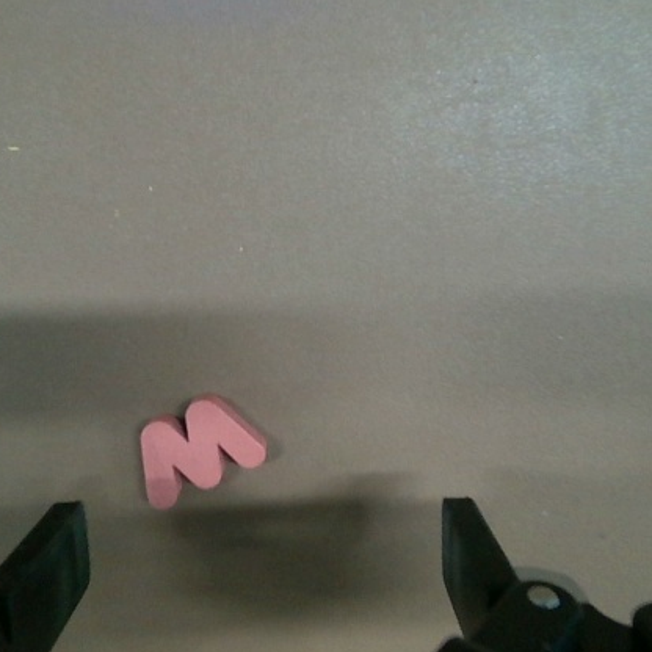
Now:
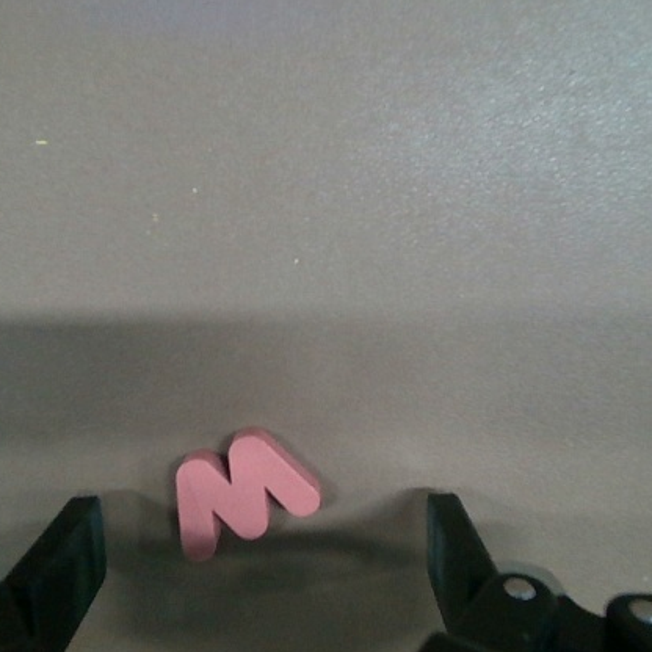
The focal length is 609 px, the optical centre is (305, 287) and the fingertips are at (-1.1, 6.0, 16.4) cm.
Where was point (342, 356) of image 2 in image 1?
[283, 330]
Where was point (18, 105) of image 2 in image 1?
out of view
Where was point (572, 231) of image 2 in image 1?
[478, 218]
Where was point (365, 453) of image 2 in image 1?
[307, 414]
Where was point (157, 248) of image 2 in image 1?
[119, 240]
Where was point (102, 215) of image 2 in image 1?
[70, 212]
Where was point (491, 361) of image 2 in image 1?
[410, 331]
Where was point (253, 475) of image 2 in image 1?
[207, 434]
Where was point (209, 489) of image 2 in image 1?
[169, 447]
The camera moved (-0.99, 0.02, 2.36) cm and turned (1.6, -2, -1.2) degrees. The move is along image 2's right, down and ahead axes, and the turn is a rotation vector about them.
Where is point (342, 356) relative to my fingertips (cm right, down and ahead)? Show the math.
Same point in image 1: (283, 330)
Lens distortion: small
With the camera's turn undone = (283, 330) rotated by (-1.6, 2, 1.2) degrees = (303, 347)
Parallax in x = 303 - 342 = -39 px
Pixels from centre = 303 - 305 = -2 px
Depth = (focal length * move right - pixels from centre * move ahead) / parallax = (609 * (-0.99) - (-2) * 2.36) / (-39) = (-602.91 - (-4.72)) / (-39) = -598.19 / (-39) = 15.3 cm
Right of the camera = (x - centre x) * depth / focal length = (342 - 305) * 15.3 / 609 = 0.9 cm
Down from the camera = (y - centre y) * depth / focal length = (356 - 287) * 15.3 / 609 = 1.7 cm
From the fingertips = (right, down, depth) - fingertips = (0.9, 1.7, 15.3) - (-1.1, 6.0, 16.4) = (2.0, -4.3, -1.1) cm
If I closed now, would that point be between the fingertips? no
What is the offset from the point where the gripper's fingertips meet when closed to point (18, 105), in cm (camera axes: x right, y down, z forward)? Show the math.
Same point in image 1: out of view, so can't triangulate
Estimated depth ≈ 14.9 cm
Right of the camera = (x - centre x) * depth / focal length = (18 - 305) * 14.9 / 609 = -7.0 cm
Down from the camera = (y - centre y) * depth / focal length = (105 - 287) * 14.9 / 609 = -4.5 cm
From the fingertips = (right, down, depth) - fingertips = (-7.0, -4.5, 14.9) - (-1.1, 6.0, 16.4) = (-5.9, -10.5, -1.5) cm
If I closed now, would that point be between the fingertips? no
